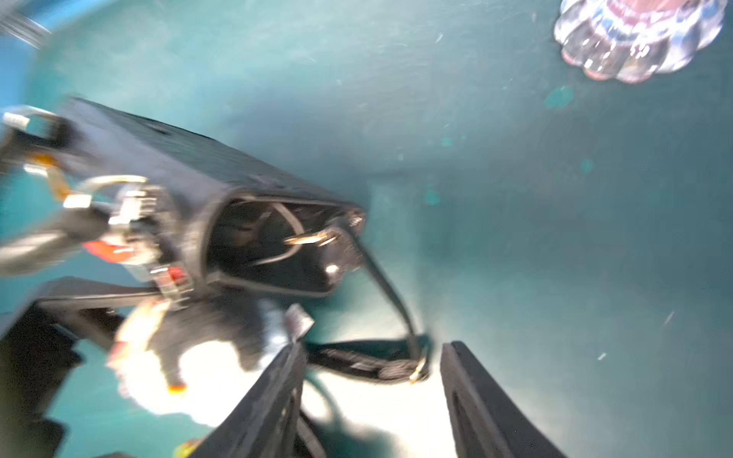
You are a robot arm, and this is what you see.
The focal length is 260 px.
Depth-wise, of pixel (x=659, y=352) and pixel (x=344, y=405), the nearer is pixel (x=659, y=352).
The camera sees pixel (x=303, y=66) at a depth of 11.3 inches.
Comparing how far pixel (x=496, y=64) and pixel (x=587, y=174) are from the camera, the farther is pixel (x=496, y=64).
